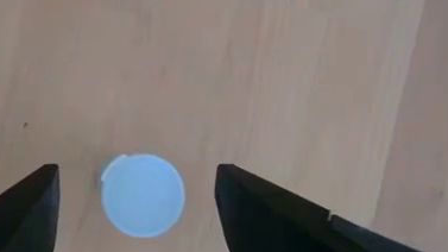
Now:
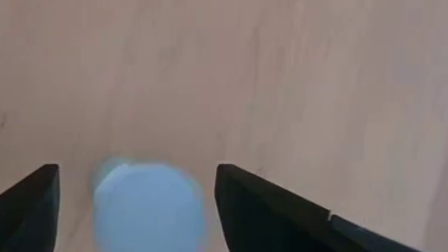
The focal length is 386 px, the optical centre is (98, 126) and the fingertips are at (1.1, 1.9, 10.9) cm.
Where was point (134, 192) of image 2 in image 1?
[131, 174]
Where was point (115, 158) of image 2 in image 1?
[116, 153]
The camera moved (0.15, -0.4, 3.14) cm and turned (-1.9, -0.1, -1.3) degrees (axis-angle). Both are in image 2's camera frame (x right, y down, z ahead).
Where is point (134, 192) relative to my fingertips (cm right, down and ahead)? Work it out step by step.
In image 1: (131, 174)
Lens distortion: small
Corrected for the turn = (131, 174) rotated by (1.9, 0.1, 1.3) degrees = (131, 162)
Shift in y = 162 - 192 = -30 px
Pixels from centre = 162 - 126 = 36 px
Depth = (focal length * move down - pixels from centre * move ahead) / shift = (386 * (-0.4) - 36 * 3.14) / (-30) = (-154.4 - 113.04) / (-30) = -267.44 / (-30) = 8.9 cm
Right of the camera = (x - centre x) * depth / focal length = (134 - 98) * 8.9 / 386 = 0.8 cm
Down from the camera = (y - centre y) * depth / focal length = (192 - 126) * 8.9 / 386 = 1.5 cm
From the fingertips = (right, down, depth) - fingertips = (0.8, 1.5, 8.9) - (1.1, 1.9, 10.9) = (-0.3, -0.4, -2.0) cm
Between the fingers? maybe
